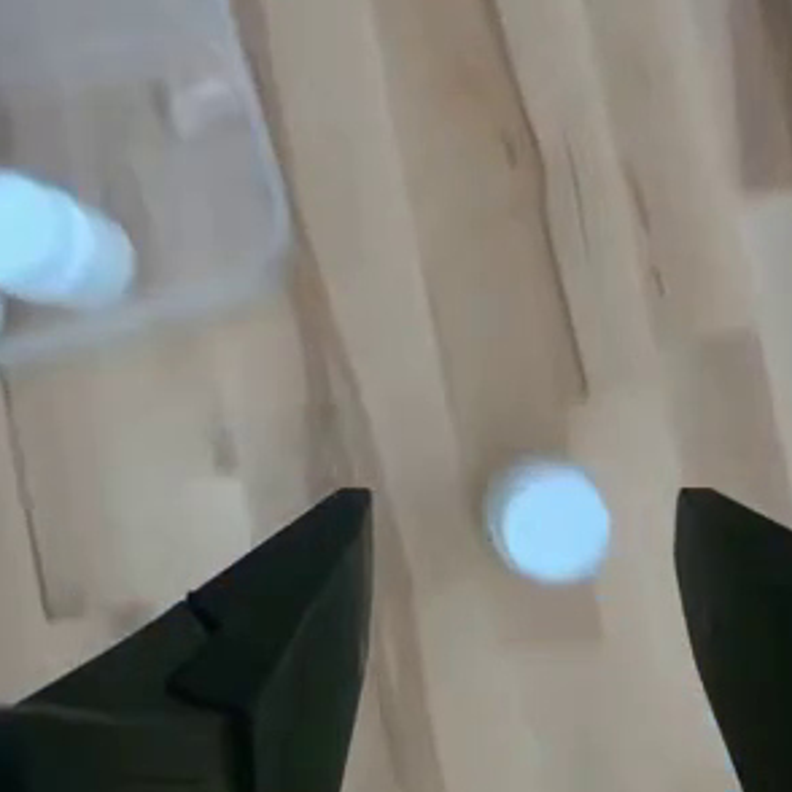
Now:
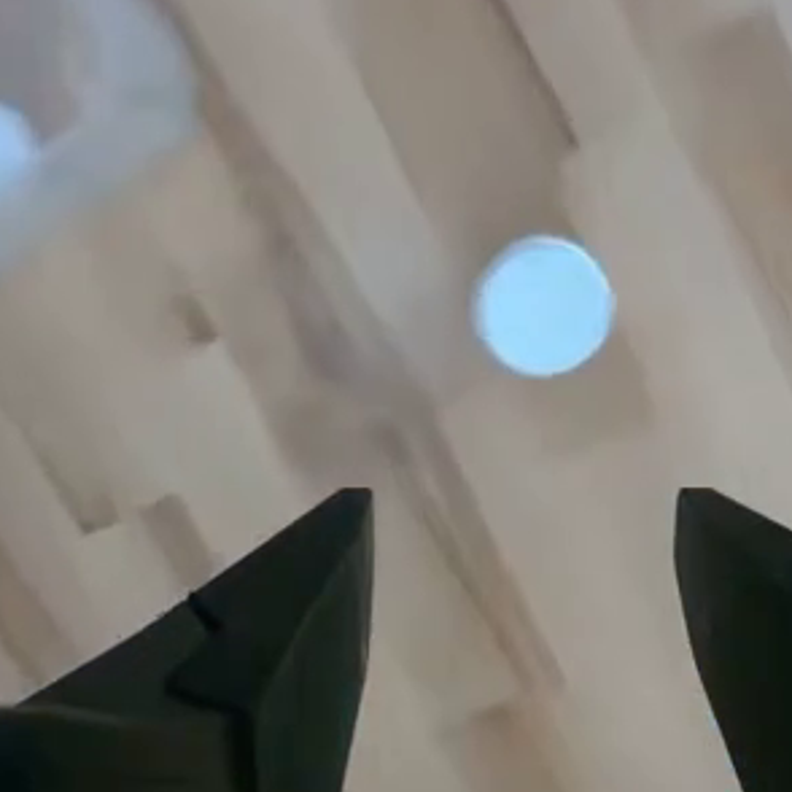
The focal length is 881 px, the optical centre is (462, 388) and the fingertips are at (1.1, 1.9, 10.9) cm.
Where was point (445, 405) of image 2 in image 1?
[425, 591]
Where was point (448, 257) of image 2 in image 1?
[462, 458]
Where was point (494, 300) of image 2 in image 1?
[496, 505]
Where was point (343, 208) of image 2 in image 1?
[384, 393]
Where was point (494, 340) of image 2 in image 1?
[489, 541]
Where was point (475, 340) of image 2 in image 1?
[471, 537]
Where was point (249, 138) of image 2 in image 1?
[322, 312]
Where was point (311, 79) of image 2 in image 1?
[389, 282]
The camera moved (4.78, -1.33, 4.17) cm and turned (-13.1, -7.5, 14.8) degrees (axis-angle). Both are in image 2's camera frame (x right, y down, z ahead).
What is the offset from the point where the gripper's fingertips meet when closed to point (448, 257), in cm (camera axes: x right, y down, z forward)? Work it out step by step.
Match in image 1: (462, 458)
Lens distortion: small
With the camera's turn undone = (462, 458) rotated by (13.1, 7.5, -14.8) degrees = (570, 240)
Parallax in x = 570 - 448 = 122 px
Pixels from centre = 570 - 462 = 108 px
Depth = (focal length * move right - pixels from centre * move ahead) / parallax = (881 * 4.78 - 108 * 4.17) / 122 = (4211.18 - 450.36) / 122 = 3760.82 / 122 = 30.8 cm
Right of the camera = (x - centre x) * depth / focal length = (448 - 462) * 30.8 / 881 = -0.5 cm
Down from the camera = (y - centre y) * depth / focal length = (257 - 388) * 30.8 / 881 = -4.6 cm
Offset = (right, down, depth) - fingertips = (-0.5, -4.6, 30.8) - (1.1, 1.9, 10.9) = (-1.6, -6.5, 19.9) cm
Would closing now pinch that exact spot? no
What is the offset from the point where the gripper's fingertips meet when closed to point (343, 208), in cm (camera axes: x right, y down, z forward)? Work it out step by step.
Match in image 1: (384, 393)
Lens distortion: small
With the camera's turn undone = (384, 393) rotated by (13.1, 7.5, -14.8) degrees = (476, 196)
Parallax in x = 476 - 343 = 133 px
Pixels from centre = 476 - 462 = 14 px
Depth = (focal length * move right - pixels from centre * move ahead) / parallax = (881 * 4.78 - 14 * 4.17) / 133 = (4211.18 - 58.38) / 133 = 4152.8 / 133 = 31.2 cm
Right of the camera = (x - centre x) * depth / focal length = (343 - 462) * 31.2 / 881 = -4.2 cm
Down from the camera = (y - centre y) * depth / focal length = (208 - 388) * 31.2 / 881 = -6.4 cm
Offset = (right, down, depth) - fingertips = (-4.2, -6.4, 31.2) - (1.1, 1.9, 10.9) = (-5.3, -8.3, 20.3) cm
Would closing now pinch that exact spot? no
